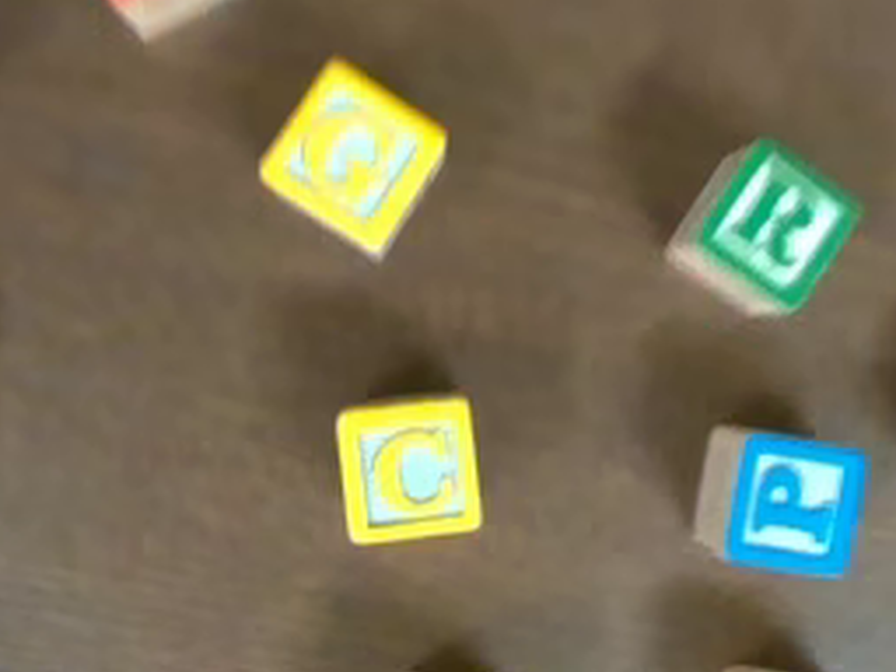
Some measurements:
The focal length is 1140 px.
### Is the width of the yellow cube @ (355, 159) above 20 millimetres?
Yes

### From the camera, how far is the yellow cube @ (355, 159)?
0.252 metres

